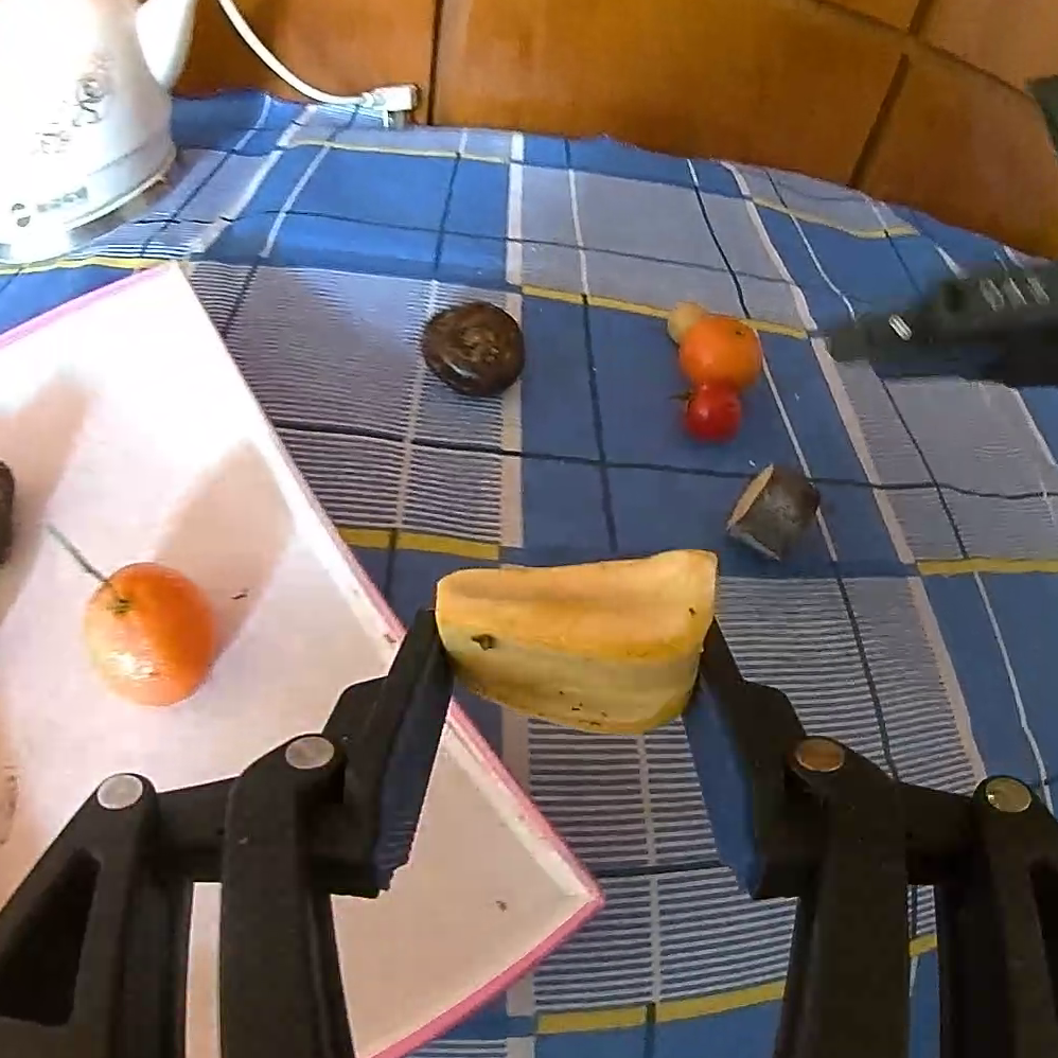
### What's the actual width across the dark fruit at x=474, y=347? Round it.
4 cm

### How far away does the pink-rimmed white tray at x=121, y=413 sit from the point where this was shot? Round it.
22 cm

